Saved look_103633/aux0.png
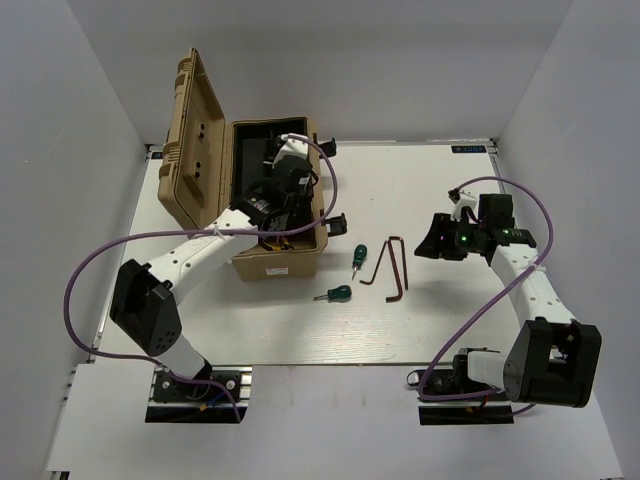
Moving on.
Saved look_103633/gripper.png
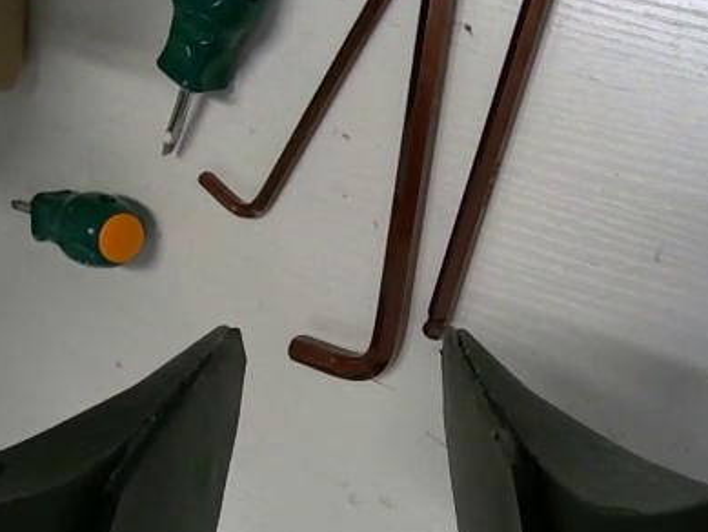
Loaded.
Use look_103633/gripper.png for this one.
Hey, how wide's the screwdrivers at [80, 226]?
Approx. 0.030 m
